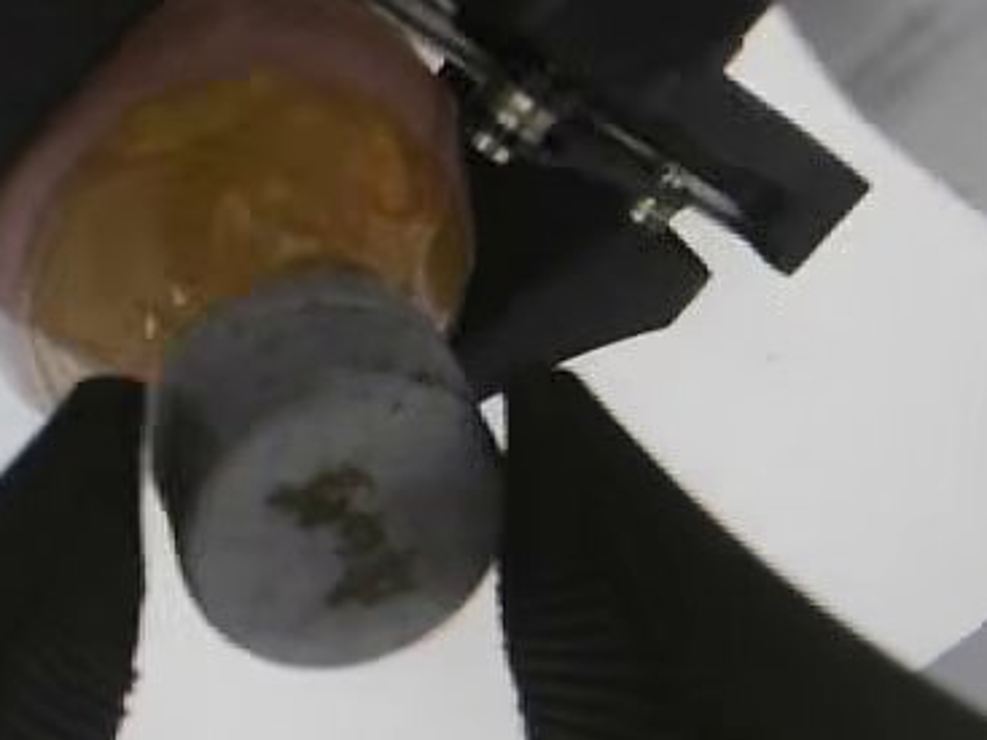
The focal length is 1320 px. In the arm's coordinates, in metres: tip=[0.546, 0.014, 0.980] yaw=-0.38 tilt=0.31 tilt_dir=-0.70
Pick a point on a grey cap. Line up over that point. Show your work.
Grey cap: pixel (329, 483)
Spot straight below the gripper: (329, 480)
Offset right in the picture ≈ -0.004 m
Offset up in the picture ≈ 0.013 m
Picture right, in the arm's axes = (cos(yaw), sin(yaw)) = (cos(-0.38), sin(-0.38)) = (0.929, -0.371)
Picture up, in the arm's axes = (-sin(yaw), cos(yaw)) = (0.371, 0.929)
Move = offset right × picture right + offset up × picture up = -0.004 × (0.929, -0.371) + 0.013 × (0.371, 0.929) = (0.001, 0.014) m
Target = tip + move = (0.546, 0.014) + (0.001, 0.014) = (0.547, 0.028) m
Length of the move = √(0.001² + 0.014²) = 0.014 m
Lined up already (within 0.02 m)? 0.014 < 0.02, so yes
